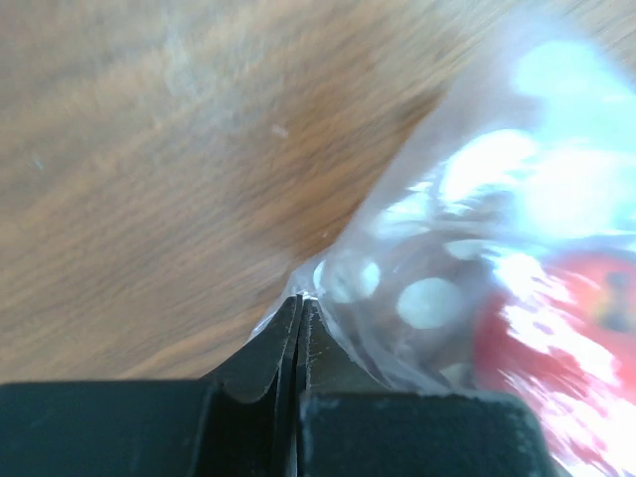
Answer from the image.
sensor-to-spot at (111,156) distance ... 145 mm
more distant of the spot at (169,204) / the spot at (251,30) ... the spot at (169,204)
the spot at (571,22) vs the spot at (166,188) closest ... the spot at (571,22)
